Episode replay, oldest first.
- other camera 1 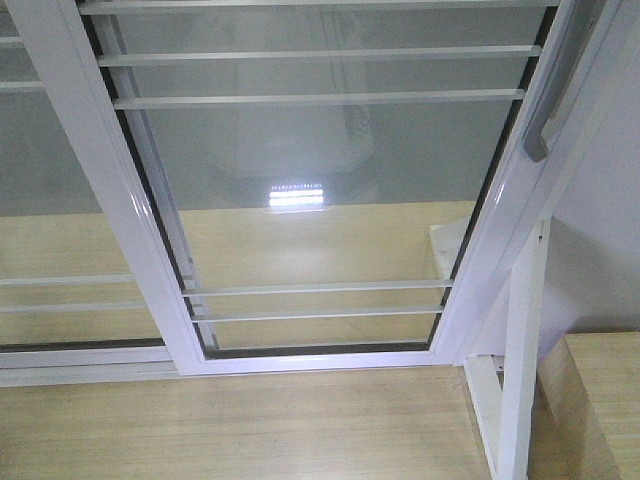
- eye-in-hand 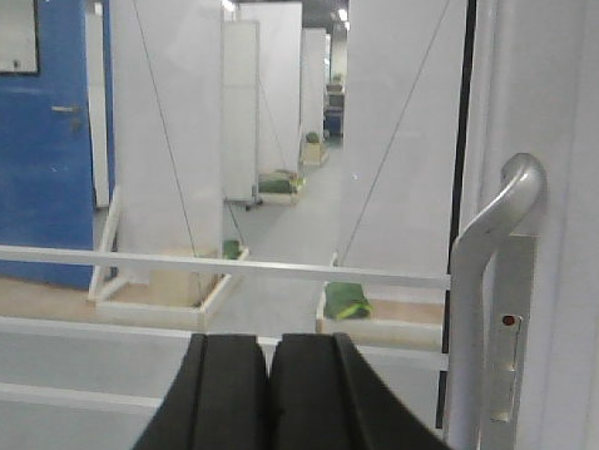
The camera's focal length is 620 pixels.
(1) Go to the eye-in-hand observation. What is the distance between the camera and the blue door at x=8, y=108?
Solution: 51.6 cm
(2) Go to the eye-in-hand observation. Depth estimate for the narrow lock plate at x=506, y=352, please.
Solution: 48.9 cm
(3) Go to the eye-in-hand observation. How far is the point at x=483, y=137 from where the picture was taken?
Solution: 46.5 cm
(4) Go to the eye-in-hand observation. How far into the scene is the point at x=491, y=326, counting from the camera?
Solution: 48.8 cm
